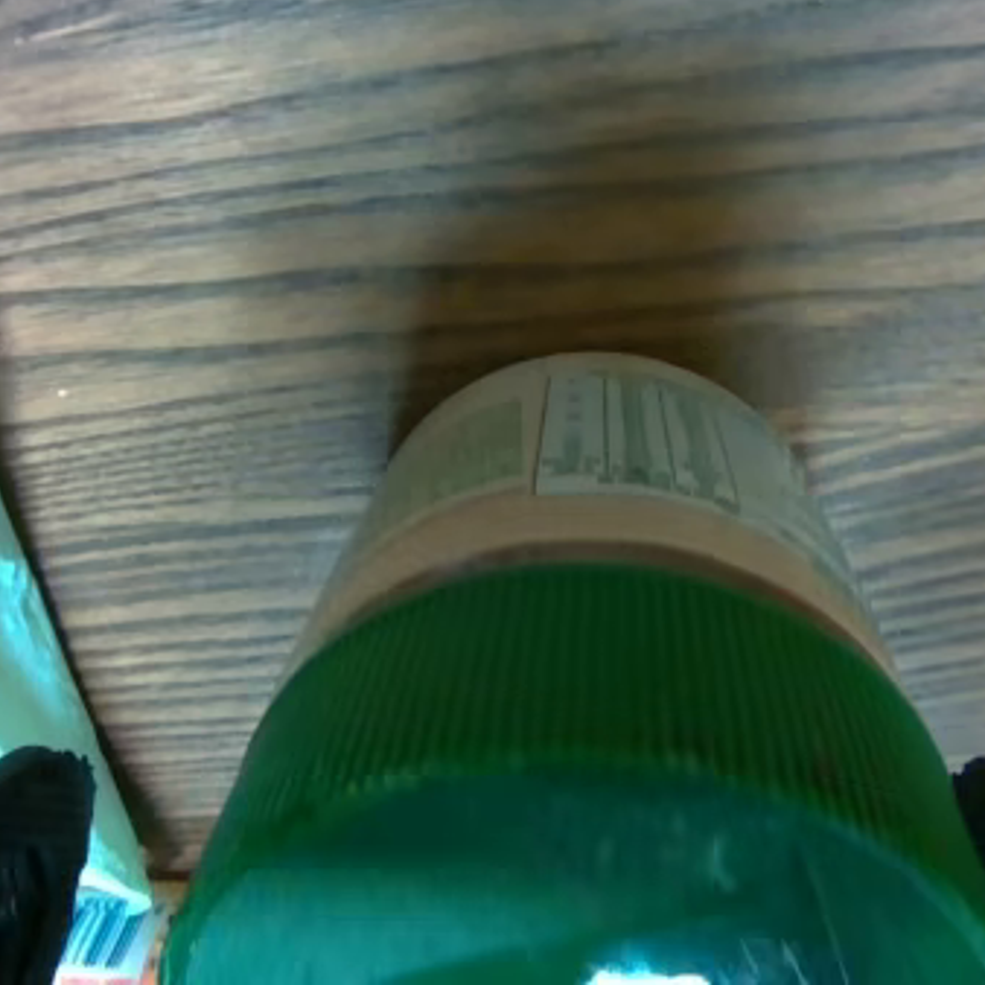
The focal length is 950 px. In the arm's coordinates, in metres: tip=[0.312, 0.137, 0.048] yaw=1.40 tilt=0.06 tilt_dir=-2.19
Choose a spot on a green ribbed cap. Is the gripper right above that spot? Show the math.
Green ribbed cap: pixel (590, 782)
Spot straight below the gripper: (539, 539)
Offset right in the picture ≈ 0.006 m
Offset up in the picture ≈ 0.028 m (measured parallel to the ground, though from here the point appears below the landing spot)
Picture right, in the arm's axes = (cos(yaw), sin(yaw)) = (cos(1.40), sin(1.40)) = (0.170, 0.985)
Picture up, in the arm's axes = (-sin(yaw), cos(yaw)) = (-0.985, 0.170)
Move = offset right × picture right + offset up × picture up = 0.006 × (0.170, 0.985) + 0.028 × (-0.985, 0.170) = (-0.027, 0.011) m
New position = tip + move = (0.312, 0.137) + (-0.027, 0.011) = (0.285, 0.148) m
Distance to move = √((-0.027)² + 0.011²) = 0.029 m
Lined up (within 0.02 m)? 0.029 ≥ 0.02, so no
